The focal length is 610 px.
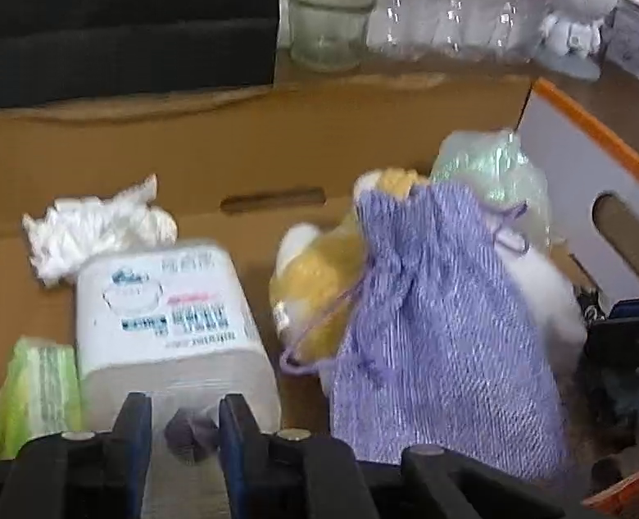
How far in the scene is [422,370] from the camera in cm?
20.2

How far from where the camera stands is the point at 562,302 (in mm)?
237

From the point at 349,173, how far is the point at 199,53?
5.47 inches

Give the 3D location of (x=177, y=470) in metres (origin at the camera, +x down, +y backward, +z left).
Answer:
(0.050, -0.135, 0.032)

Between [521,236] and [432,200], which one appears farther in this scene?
[521,236]

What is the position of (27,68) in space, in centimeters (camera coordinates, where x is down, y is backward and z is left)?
(-12.5, -34.8, 18.3)

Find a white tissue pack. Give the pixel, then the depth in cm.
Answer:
(165, 325), 20.0 cm

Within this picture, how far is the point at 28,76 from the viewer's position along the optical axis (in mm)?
351

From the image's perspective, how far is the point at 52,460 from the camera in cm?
8.4

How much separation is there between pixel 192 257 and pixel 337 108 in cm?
12.4

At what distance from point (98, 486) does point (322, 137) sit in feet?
0.825

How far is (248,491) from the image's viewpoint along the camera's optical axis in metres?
0.094

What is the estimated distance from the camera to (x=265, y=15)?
15.23 inches

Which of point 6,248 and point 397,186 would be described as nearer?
point 397,186

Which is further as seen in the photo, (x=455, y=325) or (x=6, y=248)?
(x=6, y=248)

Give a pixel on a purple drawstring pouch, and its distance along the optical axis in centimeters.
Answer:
(445, 340), 20.2 centimeters

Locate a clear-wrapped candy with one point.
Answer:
(185, 471)

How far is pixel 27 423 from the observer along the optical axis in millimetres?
158

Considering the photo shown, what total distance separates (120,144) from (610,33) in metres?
0.605

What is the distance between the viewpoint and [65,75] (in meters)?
0.361
